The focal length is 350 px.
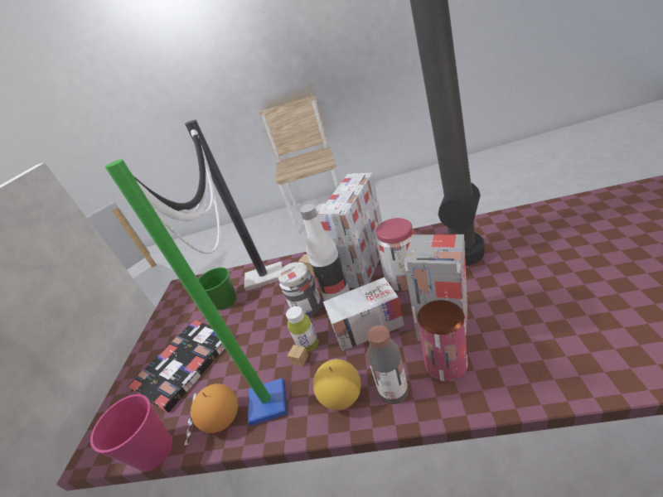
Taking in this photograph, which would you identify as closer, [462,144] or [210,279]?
[462,144]

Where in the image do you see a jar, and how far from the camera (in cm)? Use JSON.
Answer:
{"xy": [394, 250], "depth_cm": 67.1}

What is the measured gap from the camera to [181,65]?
2.441m

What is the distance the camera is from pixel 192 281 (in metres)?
0.436

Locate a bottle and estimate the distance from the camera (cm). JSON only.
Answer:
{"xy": [302, 329], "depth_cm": 63.6}

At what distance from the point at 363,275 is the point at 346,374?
259 mm

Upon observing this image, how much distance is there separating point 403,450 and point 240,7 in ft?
8.760

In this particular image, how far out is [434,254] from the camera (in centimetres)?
52.1

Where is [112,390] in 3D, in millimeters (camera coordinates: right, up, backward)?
(-450, -292, -719)

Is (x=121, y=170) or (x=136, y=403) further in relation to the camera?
(x=136, y=403)

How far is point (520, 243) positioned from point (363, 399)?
0.481 m

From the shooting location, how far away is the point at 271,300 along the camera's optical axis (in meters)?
0.822

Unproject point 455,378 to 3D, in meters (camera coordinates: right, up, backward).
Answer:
(0.192, -0.202, -0.544)

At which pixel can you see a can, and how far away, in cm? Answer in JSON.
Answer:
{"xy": [443, 340], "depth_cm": 49.1}

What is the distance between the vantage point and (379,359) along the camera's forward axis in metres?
0.489

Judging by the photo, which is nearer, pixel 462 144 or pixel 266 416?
pixel 266 416

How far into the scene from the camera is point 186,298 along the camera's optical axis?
914mm

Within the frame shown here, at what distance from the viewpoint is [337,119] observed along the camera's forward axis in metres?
2.759

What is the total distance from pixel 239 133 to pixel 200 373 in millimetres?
2387

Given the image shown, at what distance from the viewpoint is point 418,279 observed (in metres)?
0.537
